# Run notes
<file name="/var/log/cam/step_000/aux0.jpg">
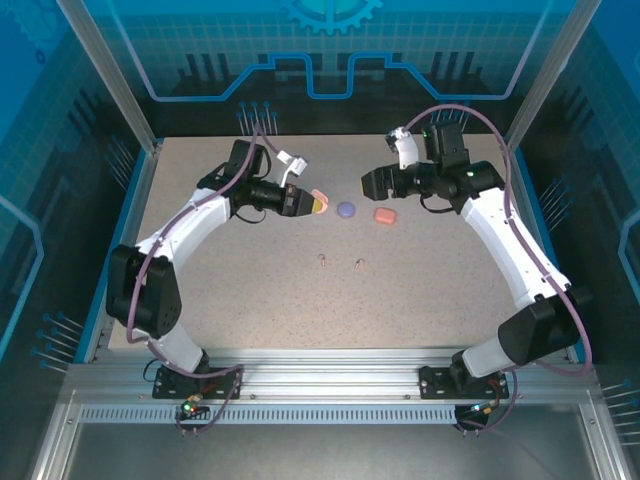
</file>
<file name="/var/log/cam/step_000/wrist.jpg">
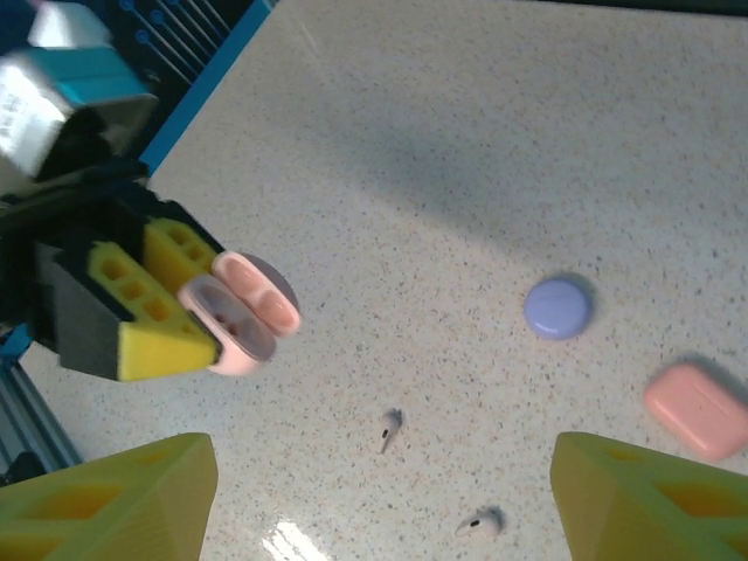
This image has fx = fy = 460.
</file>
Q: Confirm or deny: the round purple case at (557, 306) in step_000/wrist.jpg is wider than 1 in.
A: Yep
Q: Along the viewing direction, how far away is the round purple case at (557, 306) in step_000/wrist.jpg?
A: About 13.8 in
